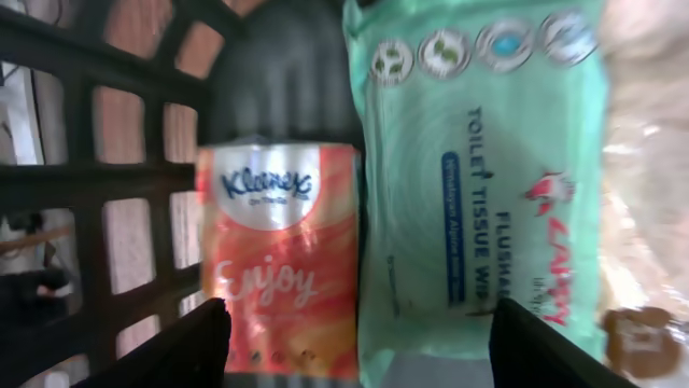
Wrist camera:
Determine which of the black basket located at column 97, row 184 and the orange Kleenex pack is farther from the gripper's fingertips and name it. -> black basket
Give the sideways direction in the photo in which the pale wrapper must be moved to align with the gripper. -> left
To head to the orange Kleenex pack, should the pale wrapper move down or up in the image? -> up
